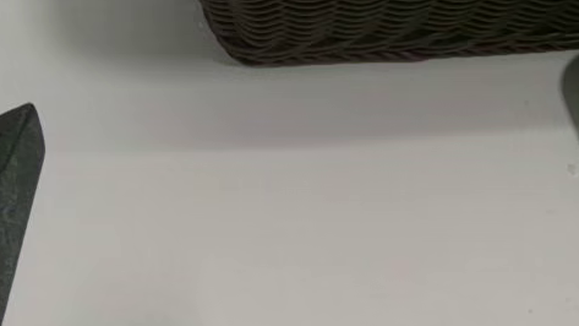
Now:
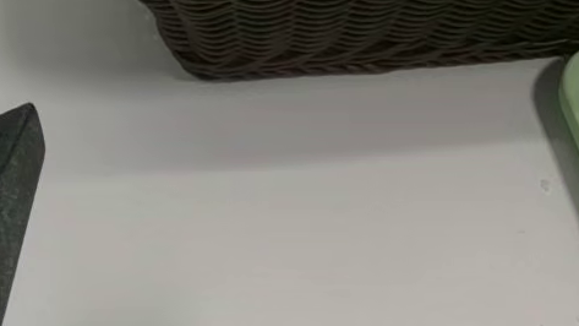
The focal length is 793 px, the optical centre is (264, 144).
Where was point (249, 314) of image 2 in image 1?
[289, 281]
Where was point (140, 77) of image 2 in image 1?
[185, 62]
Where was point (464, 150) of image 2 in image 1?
[496, 134]
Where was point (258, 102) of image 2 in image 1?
[298, 86]
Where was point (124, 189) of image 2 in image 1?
[171, 163]
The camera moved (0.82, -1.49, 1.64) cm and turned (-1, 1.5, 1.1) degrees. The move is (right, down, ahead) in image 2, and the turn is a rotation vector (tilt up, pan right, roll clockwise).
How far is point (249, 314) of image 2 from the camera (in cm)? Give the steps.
Same point in image 1: (289, 281)
Lens distortion: small
With the camera's turn undone = (289, 281) rotated by (1, -1.5, -1.1) degrees = (271, 266)
Parallax in y = 266 - 314 = -48 px
Pixels from centre = 266 - 144 = 122 px
Depth = (focal length · move down - pixels from centre · move ahead) / parallax = (793 · (-1.49) - 122 · 1.64) / (-48) = (-1181.57 - 200.08) / (-48) = -1381.65 / (-48) = 28.8 cm
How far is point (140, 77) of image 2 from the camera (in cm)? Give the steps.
Same point in image 1: (185, 62)
Lens distortion: small
With the camera's turn undone = (185, 62) rotated by (1, -1.5, -1.1) degrees = (162, 49)
Parallax in y = 49 - 77 = -28 px
Pixels from centre = 49 - 144 = -95 px
Depth = (focal length · move down - pixels from centre · move ahead) / parallax = (793 · (-1.49) - (-95) · 1.64) / (-28) = (-1181.57 - (-155.8)) / (-28) = -1025.77 / (-28) = 36.6 cm
